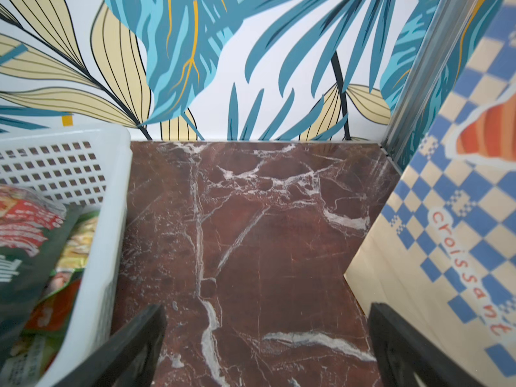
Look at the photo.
Q1. can u tell if the white basket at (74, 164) is left or right of gripper
Reply in plain English.
A1. From what I can see, left.

Q2. How far is it, along the gripper's heading, from the fingertips to the white basket? Reply in plain English.
A2. Roughly 0.186 meters.

Q3. How far are the pincers' tips from the green packet at (15, 226)? Reply in plain English.
A3. Around 0.246 meters, I'd say.

